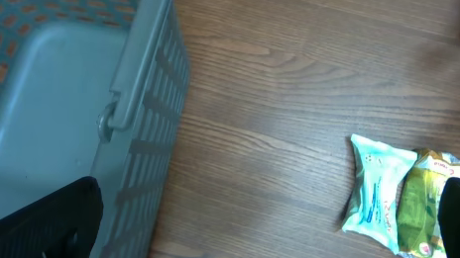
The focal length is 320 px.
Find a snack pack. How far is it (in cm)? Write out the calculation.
Pixel: (386, 161)
Endpoints: (366, 234), (384, 144)
Size in pixels = √((384 - 366)² + (234 - 144)²) = 92 px
Physical size ≈ 11.6 cm
Depth = focal length × physical size / size in pixels = 320 × 11.6 / 92 = 40.3 cm
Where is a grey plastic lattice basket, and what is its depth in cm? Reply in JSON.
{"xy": [68, 61], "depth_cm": 45.6}
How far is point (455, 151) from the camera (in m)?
0.445
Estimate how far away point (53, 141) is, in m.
0.430
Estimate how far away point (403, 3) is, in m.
0.500
